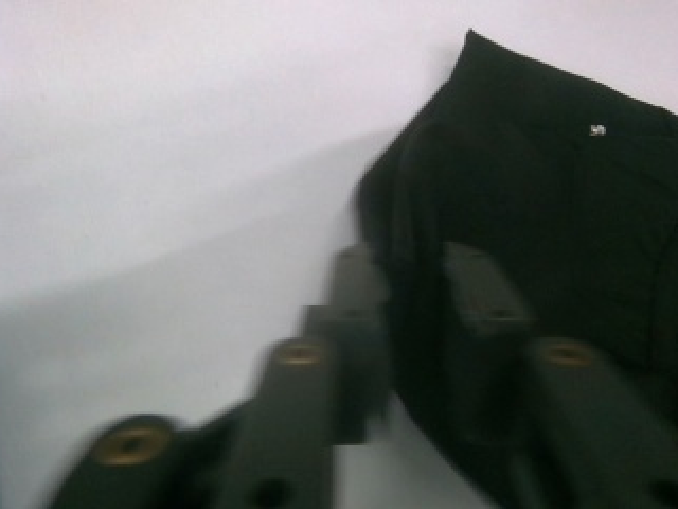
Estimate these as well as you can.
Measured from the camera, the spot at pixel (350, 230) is 16.9 centimetres away.
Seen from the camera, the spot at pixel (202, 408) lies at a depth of 13.6 centimetres.
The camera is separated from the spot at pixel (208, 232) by 16.0 centimetres.
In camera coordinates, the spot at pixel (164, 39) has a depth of 19.2 centimetres.
